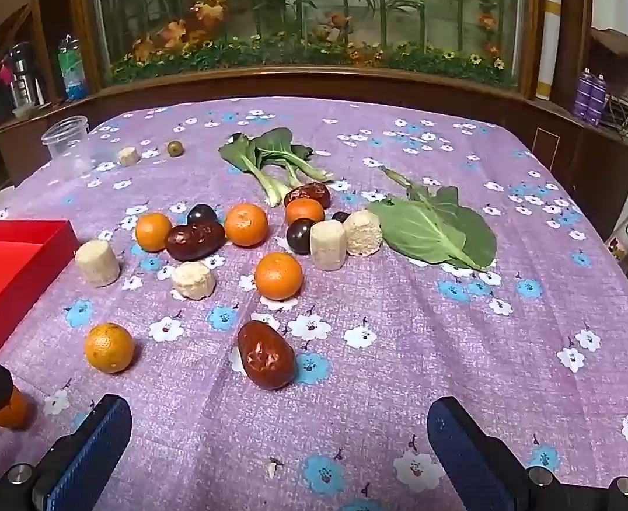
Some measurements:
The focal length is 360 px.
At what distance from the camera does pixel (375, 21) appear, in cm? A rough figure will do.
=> 116 cm
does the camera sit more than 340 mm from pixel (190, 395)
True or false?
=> false
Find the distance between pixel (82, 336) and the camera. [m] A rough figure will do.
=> 0.22 m
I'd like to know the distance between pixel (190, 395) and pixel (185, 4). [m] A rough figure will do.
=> 1.47 m
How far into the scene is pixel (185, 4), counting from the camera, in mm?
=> 1093 mm
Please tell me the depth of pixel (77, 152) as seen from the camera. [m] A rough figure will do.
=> 0.44 m
